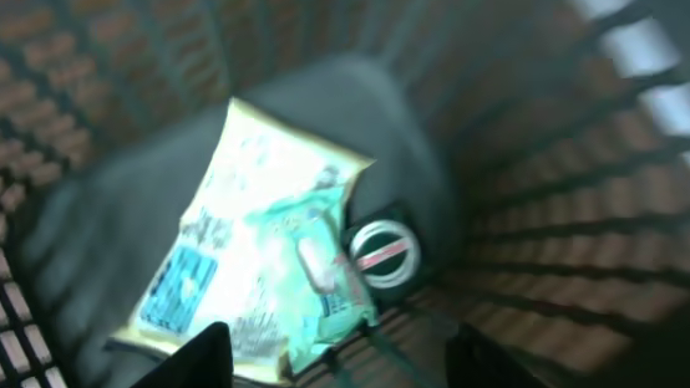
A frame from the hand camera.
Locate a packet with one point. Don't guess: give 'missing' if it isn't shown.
column 247, row 248

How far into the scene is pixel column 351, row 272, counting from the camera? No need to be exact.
317 mm

